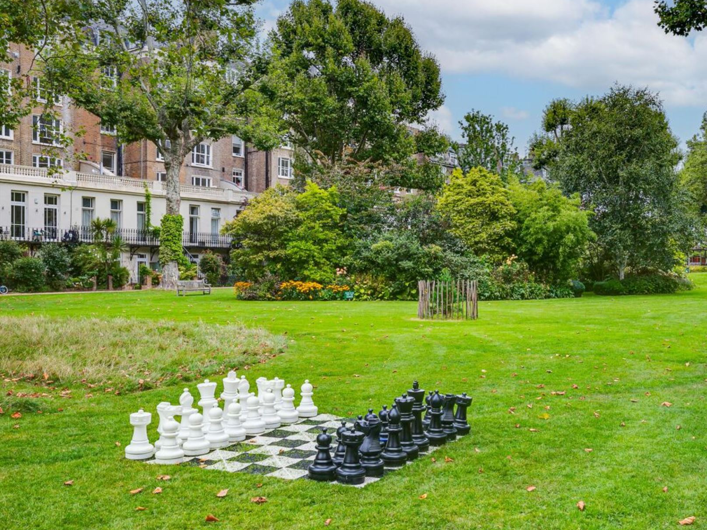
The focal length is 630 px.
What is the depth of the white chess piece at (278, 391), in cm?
705.5
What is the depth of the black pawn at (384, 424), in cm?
575.8
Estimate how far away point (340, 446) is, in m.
5.340
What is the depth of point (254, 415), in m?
6.363
